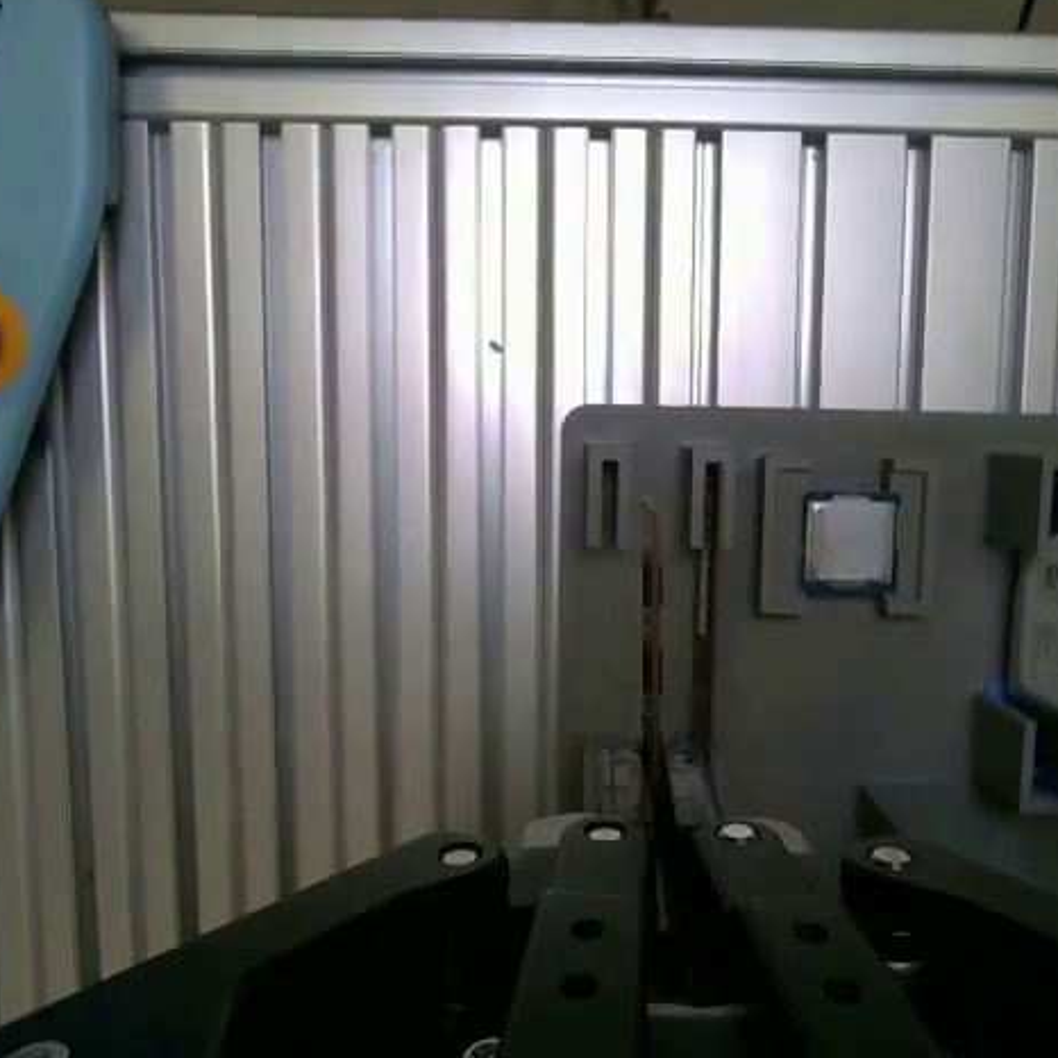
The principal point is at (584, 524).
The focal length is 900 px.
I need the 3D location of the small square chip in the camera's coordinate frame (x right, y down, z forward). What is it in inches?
(3.8, 0.3, 12.7)
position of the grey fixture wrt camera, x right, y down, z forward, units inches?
(5.1, 3.0, 13.5)
